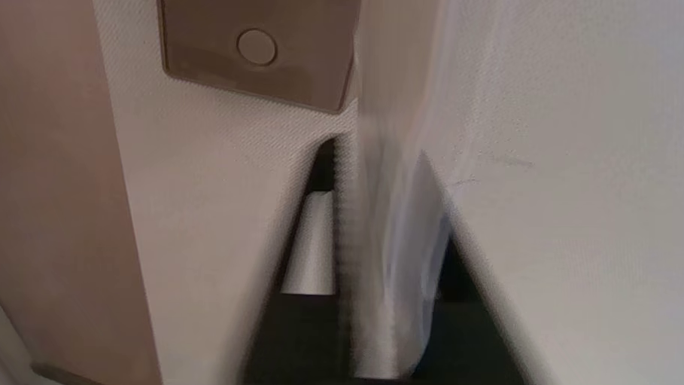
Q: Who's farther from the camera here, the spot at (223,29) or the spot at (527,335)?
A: Probably the spot at (527,335).
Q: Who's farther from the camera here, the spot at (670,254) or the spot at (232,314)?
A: Probably the spot at (232,314).
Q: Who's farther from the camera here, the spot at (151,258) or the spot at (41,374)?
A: Probably the spot at (41,374).
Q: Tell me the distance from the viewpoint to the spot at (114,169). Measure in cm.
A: That's 47cm.
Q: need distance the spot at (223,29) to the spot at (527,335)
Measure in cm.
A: Looks like 26cm.
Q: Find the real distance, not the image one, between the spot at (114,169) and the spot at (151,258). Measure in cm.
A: Best guess: 19cm.
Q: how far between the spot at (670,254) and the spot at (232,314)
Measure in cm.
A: About 27cm apart.
